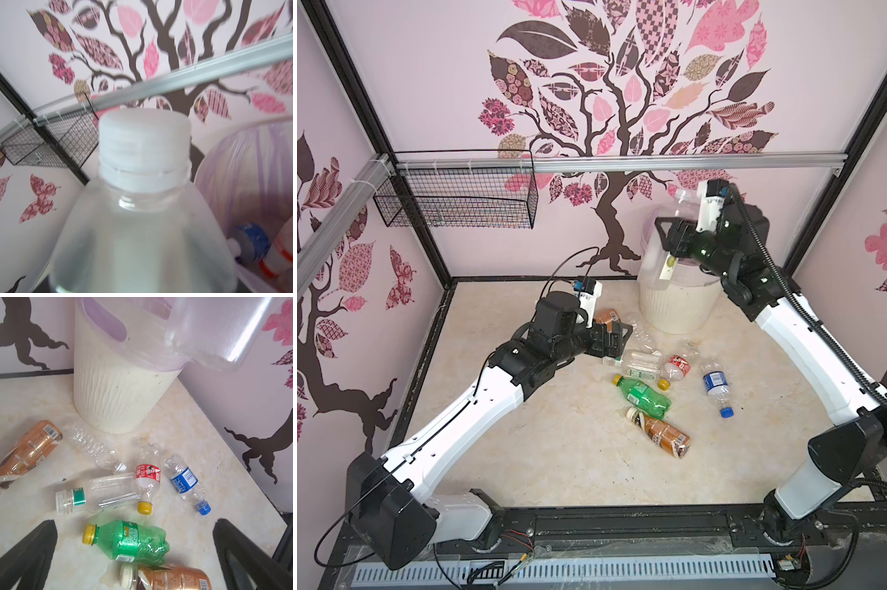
**Question:** What's the fingertip-to-target distance if the target is the bin @ (x=114, y=396) in millimetres?
**Answer:** 282

